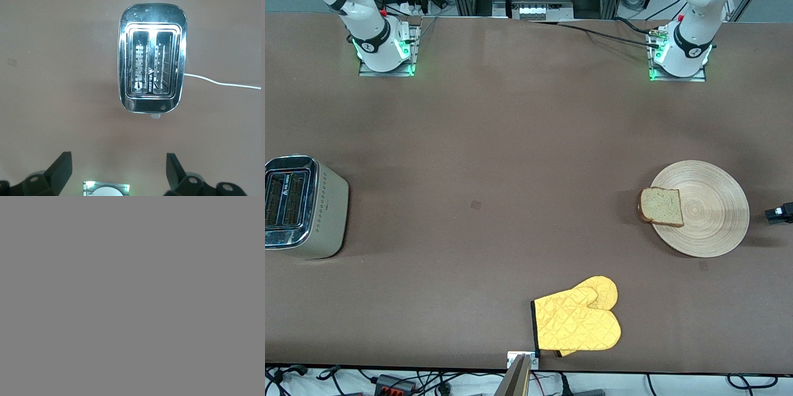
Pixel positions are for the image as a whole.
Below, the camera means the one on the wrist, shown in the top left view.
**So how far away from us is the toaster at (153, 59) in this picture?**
36.9 centimetres

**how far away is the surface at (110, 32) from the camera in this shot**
52.1 centimetres

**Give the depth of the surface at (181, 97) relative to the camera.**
57.0 centimetres

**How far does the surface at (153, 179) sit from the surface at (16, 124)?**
59.1 centimetres

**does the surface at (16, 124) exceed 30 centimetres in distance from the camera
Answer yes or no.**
Yes

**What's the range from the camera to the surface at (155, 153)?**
63.2 centimetres

